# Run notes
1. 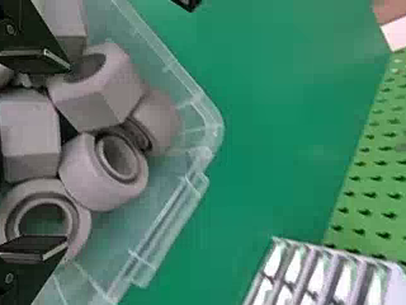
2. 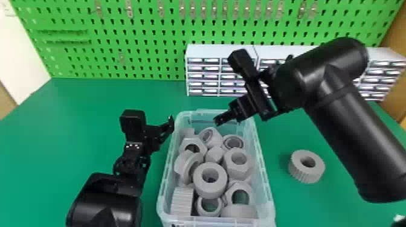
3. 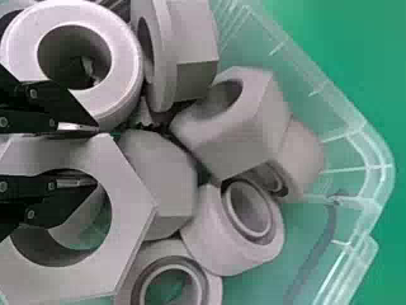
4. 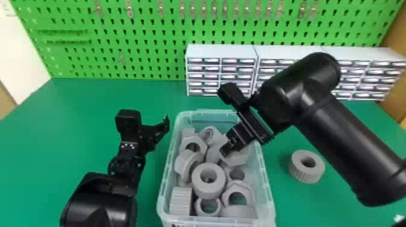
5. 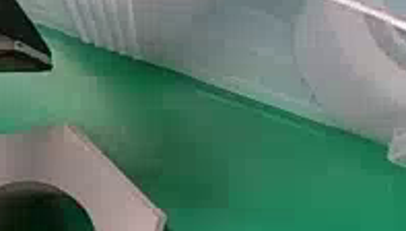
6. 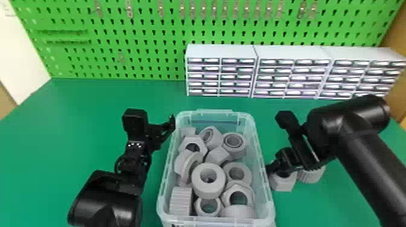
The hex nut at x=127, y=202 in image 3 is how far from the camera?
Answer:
around 0.149 m
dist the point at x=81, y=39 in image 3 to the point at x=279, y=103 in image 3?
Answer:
around 0.169 m
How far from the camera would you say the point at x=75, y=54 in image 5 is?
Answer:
around 0.226 m
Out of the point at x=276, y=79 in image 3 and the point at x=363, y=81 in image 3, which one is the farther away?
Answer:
the point at x=363, y=81 in image 3
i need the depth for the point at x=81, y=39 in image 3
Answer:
around 0.223 m
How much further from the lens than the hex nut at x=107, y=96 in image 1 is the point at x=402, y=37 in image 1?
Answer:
around 1.001 m
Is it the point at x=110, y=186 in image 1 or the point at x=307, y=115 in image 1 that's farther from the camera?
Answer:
the point at x=307, y=115 in image 1
